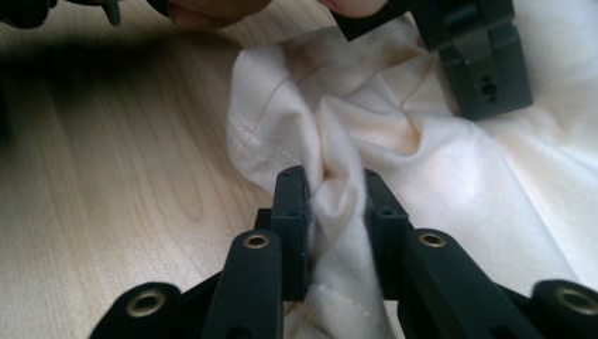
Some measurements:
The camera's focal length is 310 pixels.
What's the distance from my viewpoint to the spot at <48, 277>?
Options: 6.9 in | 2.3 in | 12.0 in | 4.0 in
4.0 in
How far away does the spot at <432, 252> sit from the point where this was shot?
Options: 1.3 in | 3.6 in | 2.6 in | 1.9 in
2.6 in
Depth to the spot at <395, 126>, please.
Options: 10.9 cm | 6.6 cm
10.9 cm
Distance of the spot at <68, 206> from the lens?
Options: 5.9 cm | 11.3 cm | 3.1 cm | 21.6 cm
11.3 cm
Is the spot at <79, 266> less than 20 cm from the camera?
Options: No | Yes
Yes
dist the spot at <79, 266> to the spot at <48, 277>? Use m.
0.010 m
